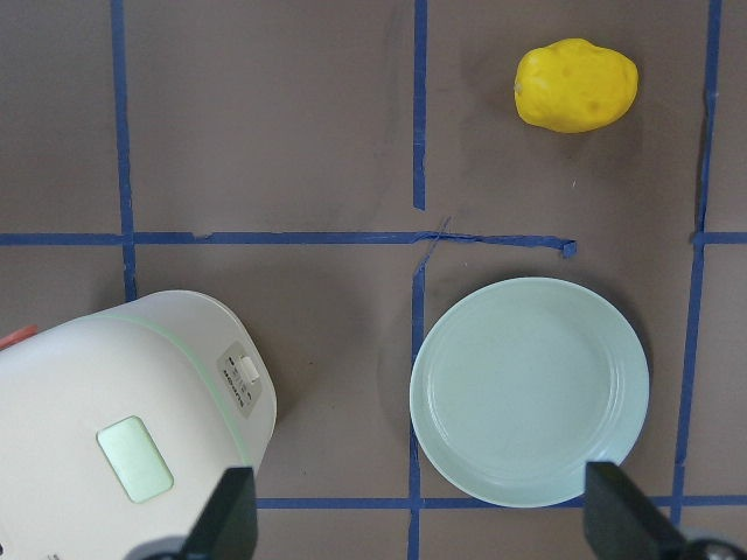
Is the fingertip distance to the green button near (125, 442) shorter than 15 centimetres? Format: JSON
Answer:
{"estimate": false}
